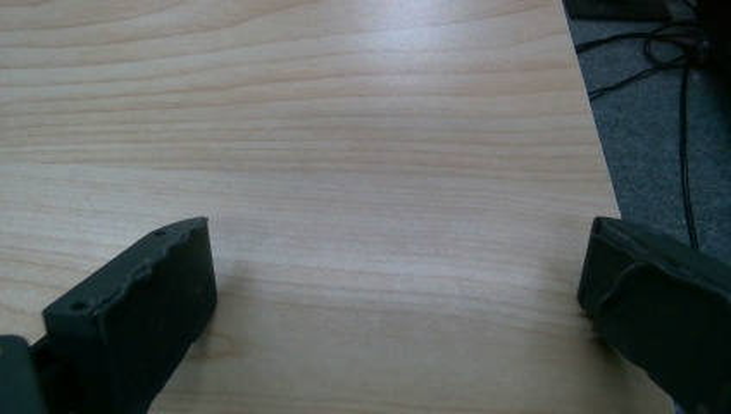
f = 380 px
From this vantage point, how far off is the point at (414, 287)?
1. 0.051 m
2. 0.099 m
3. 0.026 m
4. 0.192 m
2
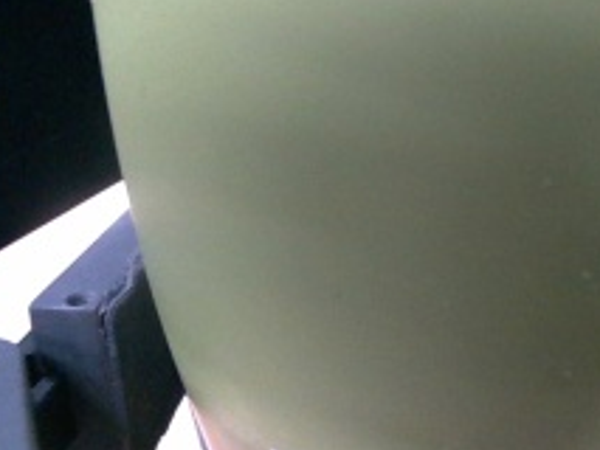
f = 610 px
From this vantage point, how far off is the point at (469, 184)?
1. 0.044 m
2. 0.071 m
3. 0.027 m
1
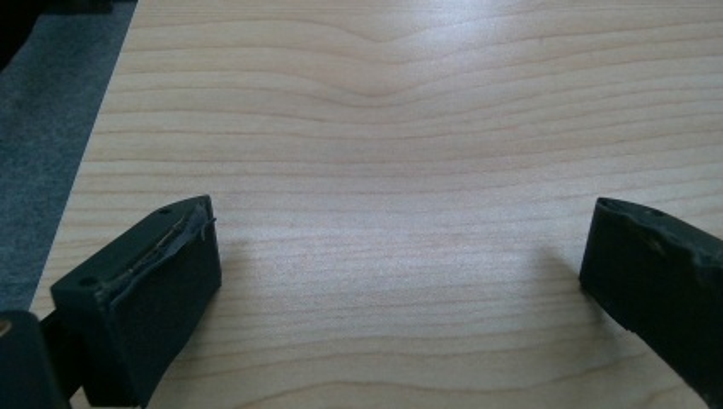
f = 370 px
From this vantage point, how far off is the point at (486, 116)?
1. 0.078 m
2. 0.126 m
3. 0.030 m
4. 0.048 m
2
